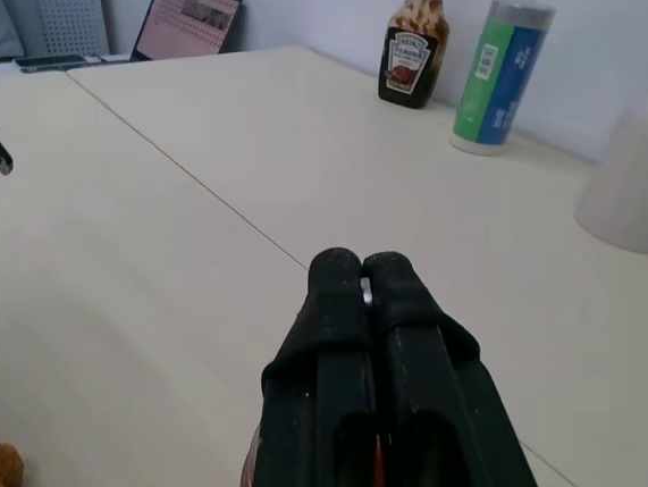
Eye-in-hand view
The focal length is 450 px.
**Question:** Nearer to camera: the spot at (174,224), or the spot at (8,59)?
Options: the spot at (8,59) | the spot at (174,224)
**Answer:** the spot at (174,224)

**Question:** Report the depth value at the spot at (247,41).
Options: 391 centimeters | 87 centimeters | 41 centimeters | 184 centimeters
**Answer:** 87 centimeters

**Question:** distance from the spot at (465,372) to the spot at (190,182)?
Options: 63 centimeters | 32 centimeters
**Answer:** 32 centimeters

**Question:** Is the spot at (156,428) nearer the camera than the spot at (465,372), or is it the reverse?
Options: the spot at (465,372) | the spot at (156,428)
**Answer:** the spot at (465,372)

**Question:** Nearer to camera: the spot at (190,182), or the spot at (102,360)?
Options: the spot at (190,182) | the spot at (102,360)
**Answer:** the spot at (102,360)

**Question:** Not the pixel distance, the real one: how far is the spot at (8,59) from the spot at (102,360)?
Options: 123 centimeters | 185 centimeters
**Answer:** 123 centimeters

